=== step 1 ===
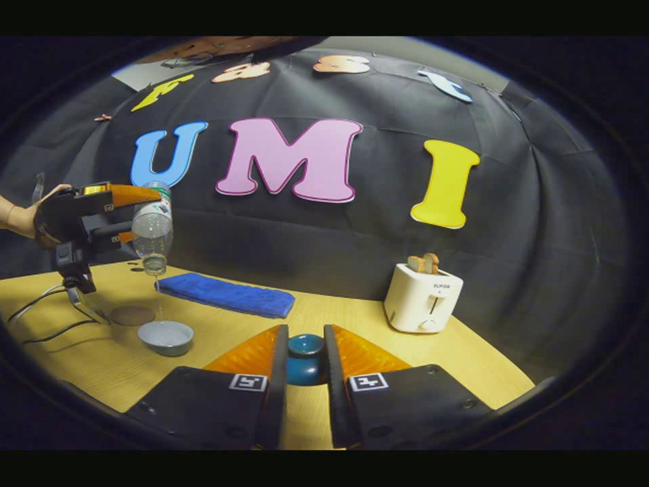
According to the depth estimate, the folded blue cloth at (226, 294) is forty-three centimetres from the camera.
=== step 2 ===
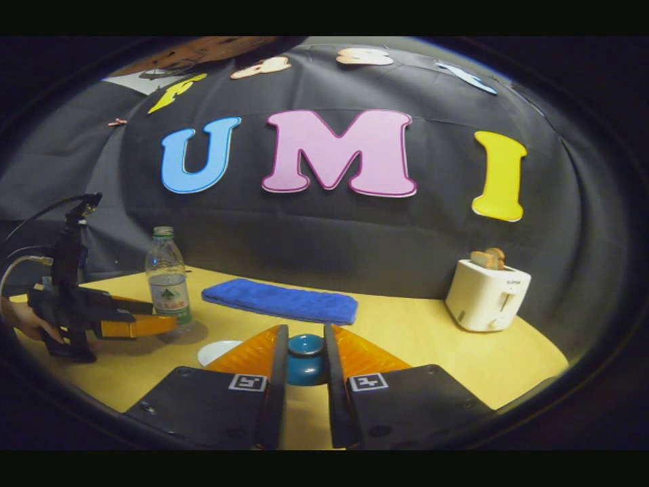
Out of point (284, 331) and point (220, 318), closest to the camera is point (284, 331).
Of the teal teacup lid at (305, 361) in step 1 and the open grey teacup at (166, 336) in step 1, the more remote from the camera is the open grey teacup.
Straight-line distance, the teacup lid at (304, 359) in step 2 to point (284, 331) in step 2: three centimetres.
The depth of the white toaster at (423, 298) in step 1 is thirty-five centimetres.
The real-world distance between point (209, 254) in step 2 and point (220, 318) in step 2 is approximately thirty-three centimetres.
